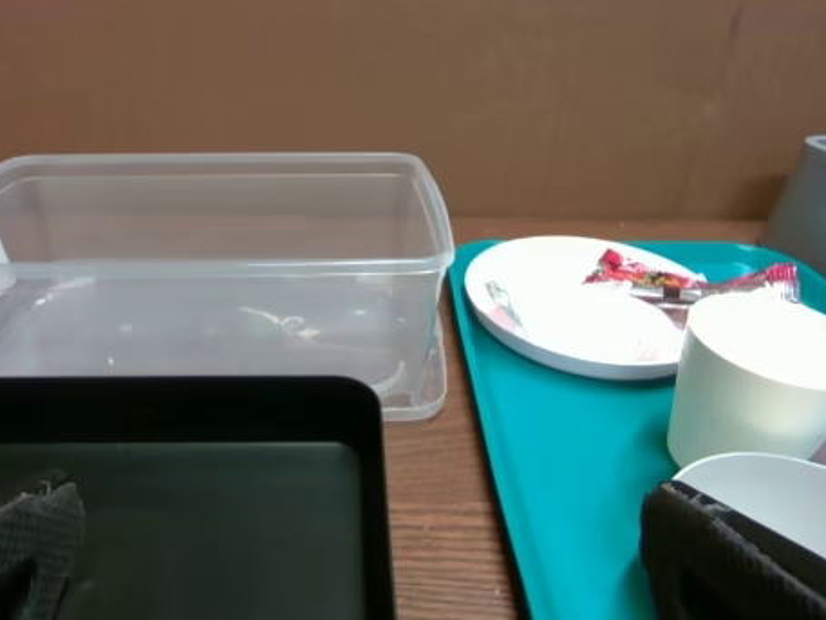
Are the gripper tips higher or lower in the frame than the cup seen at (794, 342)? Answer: Lower.
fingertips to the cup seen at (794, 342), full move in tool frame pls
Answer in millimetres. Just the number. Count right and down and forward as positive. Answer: 215, 77, 181
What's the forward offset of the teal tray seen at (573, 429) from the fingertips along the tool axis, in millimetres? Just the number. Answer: 200
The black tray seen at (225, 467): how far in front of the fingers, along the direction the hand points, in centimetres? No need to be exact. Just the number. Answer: 17
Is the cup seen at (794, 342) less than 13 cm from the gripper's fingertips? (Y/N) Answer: N.
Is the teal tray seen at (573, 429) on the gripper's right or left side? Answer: right
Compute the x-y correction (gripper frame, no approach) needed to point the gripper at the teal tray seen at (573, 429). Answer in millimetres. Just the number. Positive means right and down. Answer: 121, 146
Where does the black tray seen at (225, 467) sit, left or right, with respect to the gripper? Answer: left
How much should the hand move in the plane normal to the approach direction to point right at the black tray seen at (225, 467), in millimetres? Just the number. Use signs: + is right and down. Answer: -75, 148
